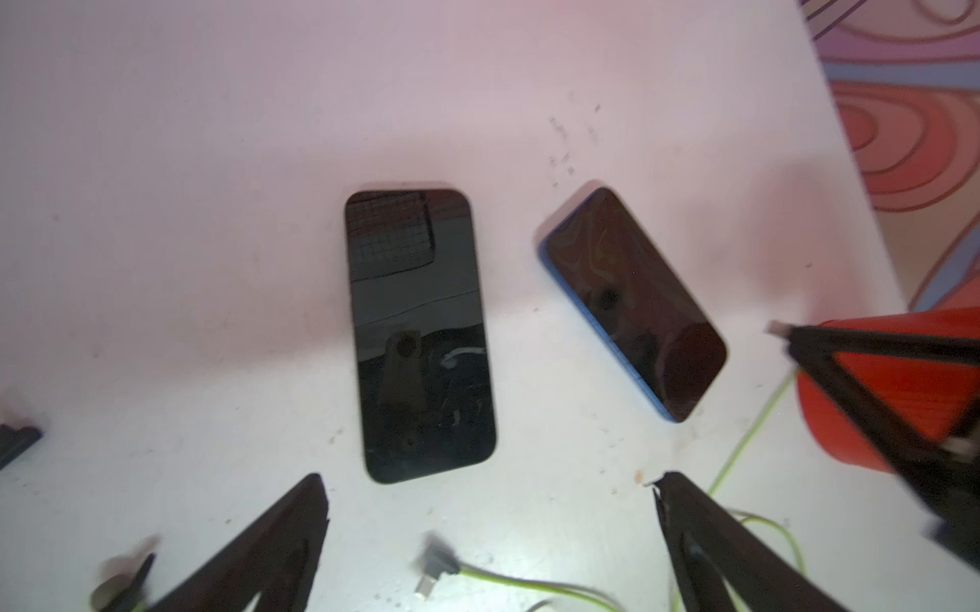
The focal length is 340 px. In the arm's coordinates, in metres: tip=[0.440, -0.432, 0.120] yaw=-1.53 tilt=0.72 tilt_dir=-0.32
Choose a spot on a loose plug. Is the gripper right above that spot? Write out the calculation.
Loose plug: at (440, 562)
Going straight down, the gripper lands at: (438, 434)
Error right in the image ≈ 0.004 m
Error up in the image ≈ -0.061 m
Image right, in the arm's axes = (cos(yaw), sin(yaw)) = (cos(-1.53), sin(-1.53)) = (0.041, -0.999)
Image up, in the arm's axes = (-sin(yaw), cos(yaw)) = (0.999, 0.041)
Move = error right · image right + error up · image up = 0.004 · (0.041, -0.999) + (-0.061) · (0.999, 0.041) = (-0.061, -0.006) m
Target = tip + move = (0.440, -0.432) + (-0.061, -0.006) = (0.379, -0.438) m
Length of the move = √((-0.061)² + (-0.006)²) = 0.061 m
Lined up (within 0.02 m)? 0.061 ≥ 0.02, so no
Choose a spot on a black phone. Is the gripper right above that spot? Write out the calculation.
Black phone: at (422, 335)
Going straight down, the gripper lands at: (438, 434)
Error right in the image ≈ -0.010 m
Error up in the image ≈ 0.050 m
Image right, in the arm's axes = (cos(yaw), sin(yaw)) = (cos(-1.53), sin(-1.53)) = (0.041, -0.999)
Image up, in the arm's axes = (-sin(yaw), cos(yaw)) = (0.999, 0.041)
Move = error right · image right + error up · image up = -0.010 · (0.041, -0.999) + 0.050 · (0.999, 0.041) = (0.050, 0.012) m
Target = tip + move = (0.440, -0.432) + (0.050, 0.012) = (0.490, -0.420) m
Length of the move = √(0.050² + 0.012²) = 0.051 m
Lined up (within 0.02 m)? 0.051 ≥ 0.02, so no
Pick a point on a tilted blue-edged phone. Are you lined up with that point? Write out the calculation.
Tilted blue-edged phone: at (634, 302)
Going straight down, the gripper lands at: (438, 434)
Error right in the image ≈ 0.129 m
Error up in the image ≈ 0.074 m
Image right, in the arm's axes = (cos(yaw), sin(yaw)) = (cos(-1.53), sin(-1.53)) = (0.041, -0.999)
Image up, in the arm's axes = (-sin(yaw), cos(yaw)) = (0.999, 0.041)
Move = error right · image right + error up · image up = 0.129 · (0.041, -0.999) + 0.074 · (0.999, 0.041) = (0.079, -0.126) m
Target = tip + move = (0.440, -0.432) + (0.079, -0.126) = (0.519, -0.558) m
Length of the move = √(0.079² + (-0.126)²) = 0.149 m
Lined up (within 0.02 m)? 0.149 ≥ 0.02, so no
